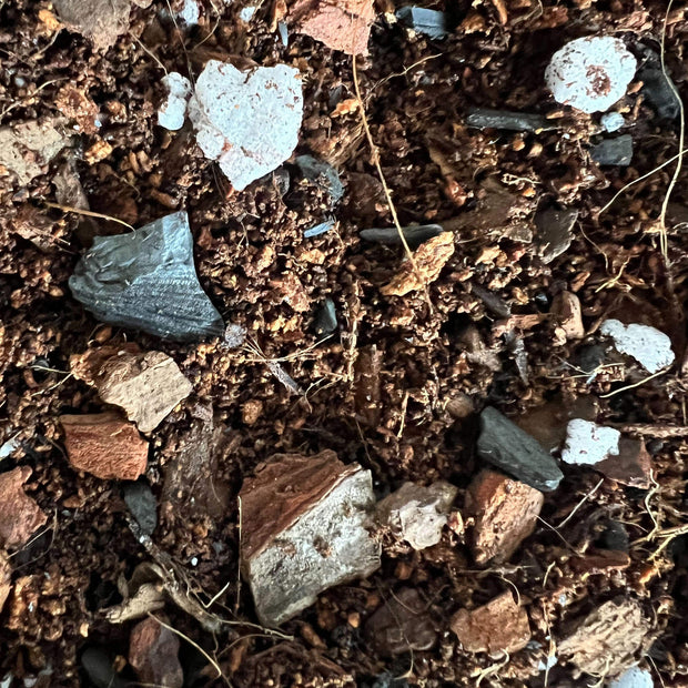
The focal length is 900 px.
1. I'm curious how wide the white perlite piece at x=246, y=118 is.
approx. 1.3 cm
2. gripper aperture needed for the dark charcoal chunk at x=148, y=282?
approx. 1.4 cm
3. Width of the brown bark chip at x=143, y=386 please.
approx. 0.9 cm
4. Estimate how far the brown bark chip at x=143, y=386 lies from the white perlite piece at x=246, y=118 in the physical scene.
approx. 3.3 cm
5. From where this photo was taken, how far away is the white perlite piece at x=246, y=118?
approx. 10.3 cm
